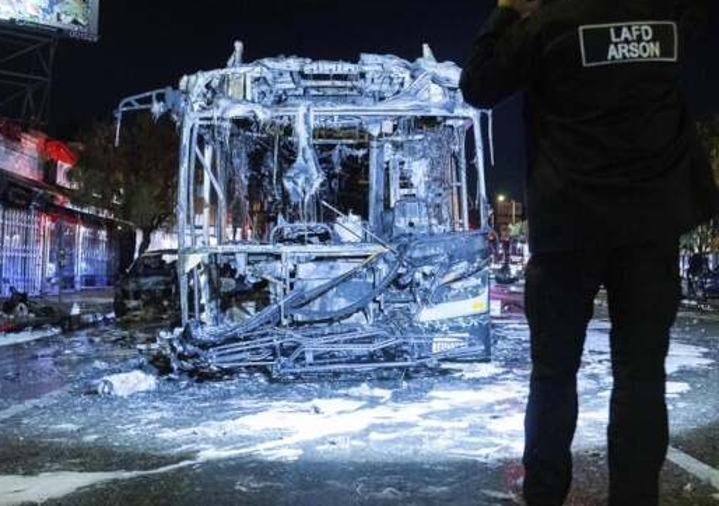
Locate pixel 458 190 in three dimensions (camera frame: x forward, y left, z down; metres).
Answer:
(8.22, -1.09, -0.69)

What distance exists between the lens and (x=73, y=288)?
98.2ft

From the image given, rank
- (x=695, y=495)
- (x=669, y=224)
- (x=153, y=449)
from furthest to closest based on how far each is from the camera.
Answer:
(x=153, y=449) → (x=695, y=495) → (x=669, y=224)

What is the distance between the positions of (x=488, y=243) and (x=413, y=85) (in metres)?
1.79

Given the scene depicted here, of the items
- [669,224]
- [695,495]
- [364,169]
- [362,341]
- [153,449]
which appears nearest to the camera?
[669,224]

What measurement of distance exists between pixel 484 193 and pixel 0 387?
5067 mm

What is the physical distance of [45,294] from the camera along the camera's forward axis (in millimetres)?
25491

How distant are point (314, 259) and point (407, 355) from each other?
1.29m

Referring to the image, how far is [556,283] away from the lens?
255cm

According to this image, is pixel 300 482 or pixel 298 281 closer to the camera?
pixel 300 482

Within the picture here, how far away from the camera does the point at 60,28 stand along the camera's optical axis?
80.1ft

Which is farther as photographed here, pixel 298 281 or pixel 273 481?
pixel 298 281

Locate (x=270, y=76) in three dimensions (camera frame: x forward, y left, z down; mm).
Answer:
(7850, 928, -1855)

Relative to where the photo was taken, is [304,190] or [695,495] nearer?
[695,495]

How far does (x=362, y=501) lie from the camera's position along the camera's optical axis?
10.2 ft

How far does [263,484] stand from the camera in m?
3.42

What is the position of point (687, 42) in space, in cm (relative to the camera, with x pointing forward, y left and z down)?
(257, -115, -74)

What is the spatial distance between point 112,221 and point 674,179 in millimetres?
31752

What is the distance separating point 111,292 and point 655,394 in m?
29.2

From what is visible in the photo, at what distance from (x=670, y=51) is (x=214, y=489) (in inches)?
101

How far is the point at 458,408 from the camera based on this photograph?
209 inches

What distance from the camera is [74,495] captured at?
11.0ft

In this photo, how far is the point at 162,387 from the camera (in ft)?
22.0
